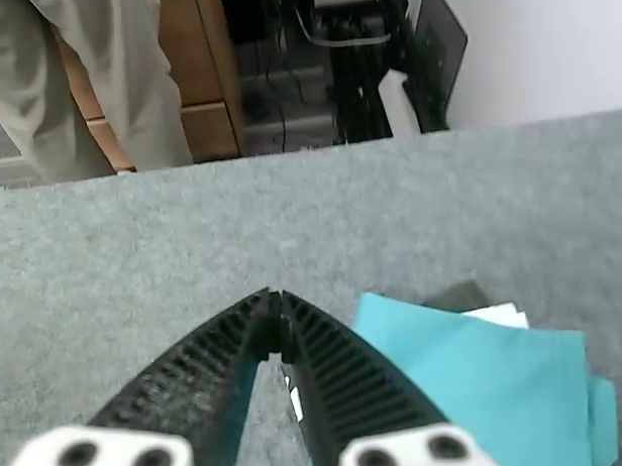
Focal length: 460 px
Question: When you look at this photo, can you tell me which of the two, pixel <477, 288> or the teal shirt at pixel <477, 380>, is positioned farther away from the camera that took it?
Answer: pixel <477, 288>

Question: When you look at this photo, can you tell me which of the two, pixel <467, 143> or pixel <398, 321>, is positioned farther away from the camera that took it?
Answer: pixel <467, 143>

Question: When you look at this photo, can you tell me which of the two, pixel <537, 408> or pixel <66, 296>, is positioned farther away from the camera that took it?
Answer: pixel <66, 296>

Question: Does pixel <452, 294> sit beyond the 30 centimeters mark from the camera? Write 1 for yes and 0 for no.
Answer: 1

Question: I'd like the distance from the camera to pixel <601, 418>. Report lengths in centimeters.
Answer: 31.3 centimeters

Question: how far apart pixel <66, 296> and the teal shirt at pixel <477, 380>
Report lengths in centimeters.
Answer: 35.7 centimeters

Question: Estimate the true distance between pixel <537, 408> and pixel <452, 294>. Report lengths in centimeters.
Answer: 9.7 centimeters

